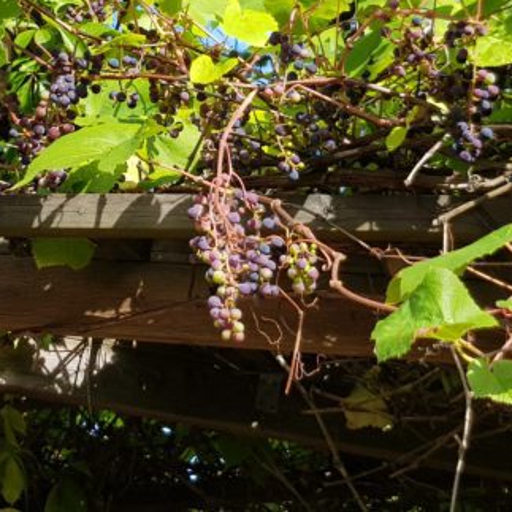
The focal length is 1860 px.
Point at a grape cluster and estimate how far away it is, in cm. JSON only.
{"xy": [246, 254], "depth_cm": 168.0}
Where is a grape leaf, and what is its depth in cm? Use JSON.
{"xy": [460, 257], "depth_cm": 156.4}
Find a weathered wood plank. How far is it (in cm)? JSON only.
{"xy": [176, 219], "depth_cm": 183.2}
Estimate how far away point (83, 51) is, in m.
1.954
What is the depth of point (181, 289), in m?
2.017
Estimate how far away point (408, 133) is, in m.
1.835
